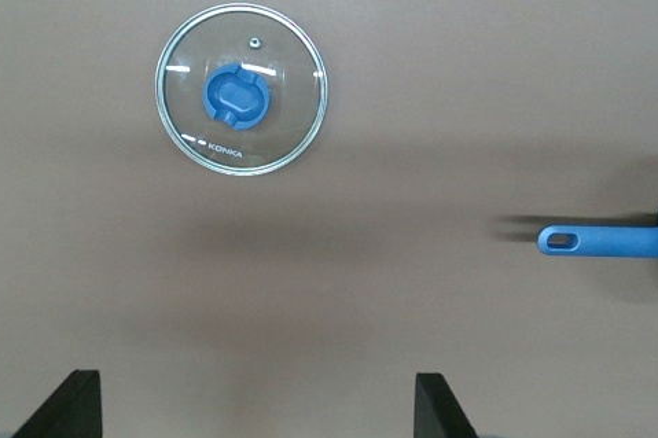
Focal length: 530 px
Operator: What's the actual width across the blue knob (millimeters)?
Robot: 66 millimetres.
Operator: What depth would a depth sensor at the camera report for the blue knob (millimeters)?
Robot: 502 millimetres.
